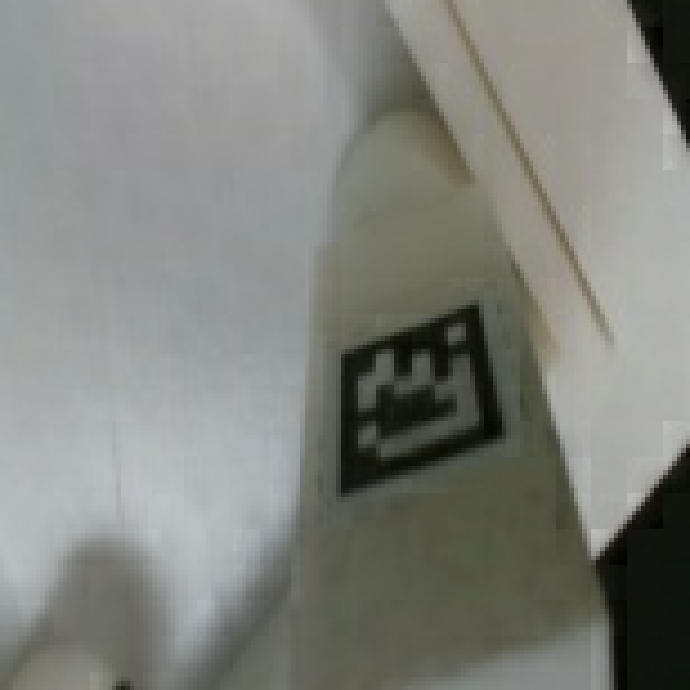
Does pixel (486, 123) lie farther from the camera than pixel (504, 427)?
Yep.

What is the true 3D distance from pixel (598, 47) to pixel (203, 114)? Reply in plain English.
0.077 m or so.

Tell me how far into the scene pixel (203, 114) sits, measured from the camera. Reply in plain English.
That's 0.146 m.

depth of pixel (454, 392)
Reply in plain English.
Maybe 0.090 m.

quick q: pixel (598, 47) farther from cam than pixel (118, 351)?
Nope.

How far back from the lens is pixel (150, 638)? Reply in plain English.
Somewhere near 0.182 m.

